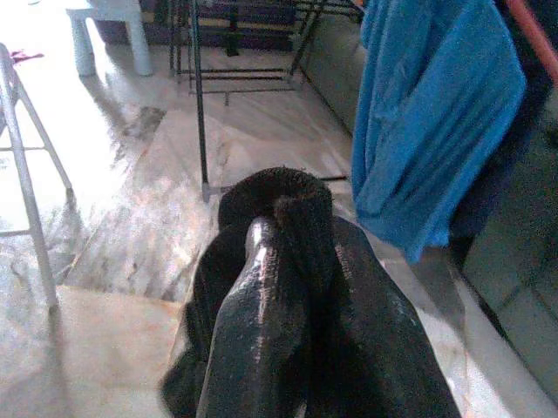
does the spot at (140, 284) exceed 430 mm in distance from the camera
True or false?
true
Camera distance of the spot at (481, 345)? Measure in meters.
approximately 0.920 m
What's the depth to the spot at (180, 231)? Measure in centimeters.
approximately 101.9 cm
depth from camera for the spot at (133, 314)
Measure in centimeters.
approximately 82.7 cm
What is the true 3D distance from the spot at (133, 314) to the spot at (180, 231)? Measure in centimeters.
approximately 27.3 cm
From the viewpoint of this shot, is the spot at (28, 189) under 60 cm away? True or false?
false
